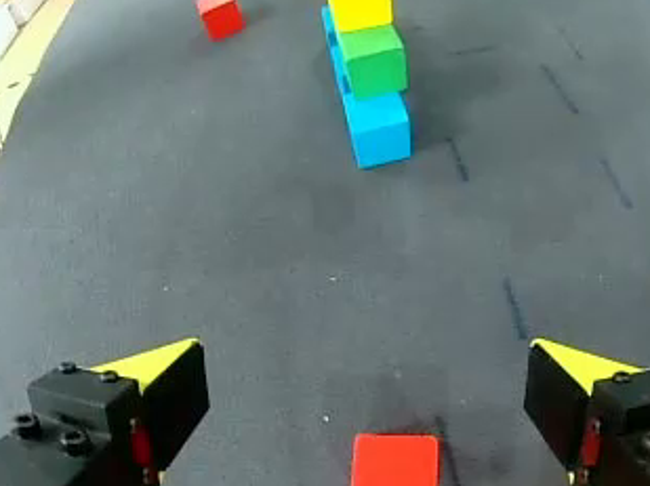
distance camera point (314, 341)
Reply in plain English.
Point (314, 341) appears at a camera distance of 8.0 inches.
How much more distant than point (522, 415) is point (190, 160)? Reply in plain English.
Depth-wise, point (190, 160) exceeds point (522, 415) by 4.1 inches.
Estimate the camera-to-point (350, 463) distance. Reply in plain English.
The camera sees point (350, 463) at a depth of 6.9 inches.
